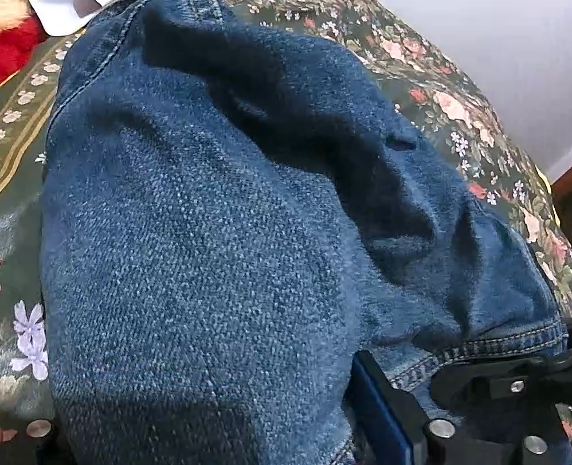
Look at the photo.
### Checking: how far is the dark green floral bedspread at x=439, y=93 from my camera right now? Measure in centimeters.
approximately 42.2 centimeters

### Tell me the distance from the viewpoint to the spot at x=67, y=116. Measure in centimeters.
approximately 10.6 centimeters

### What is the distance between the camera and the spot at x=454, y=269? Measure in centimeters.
approximately 13.8 centimeters

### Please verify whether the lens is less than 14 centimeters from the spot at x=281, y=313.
yep

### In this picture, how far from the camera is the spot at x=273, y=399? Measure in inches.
approximately 2.9 inches

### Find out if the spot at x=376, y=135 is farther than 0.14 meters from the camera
nope

